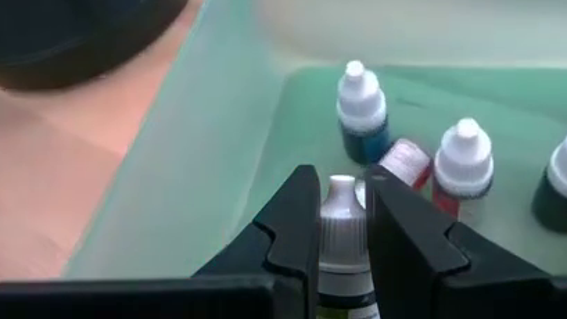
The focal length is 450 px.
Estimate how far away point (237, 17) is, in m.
0.195
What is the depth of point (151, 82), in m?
0.246
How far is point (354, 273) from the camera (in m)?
0.093
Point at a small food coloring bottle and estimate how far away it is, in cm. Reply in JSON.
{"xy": [363, 118], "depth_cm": 16.5}
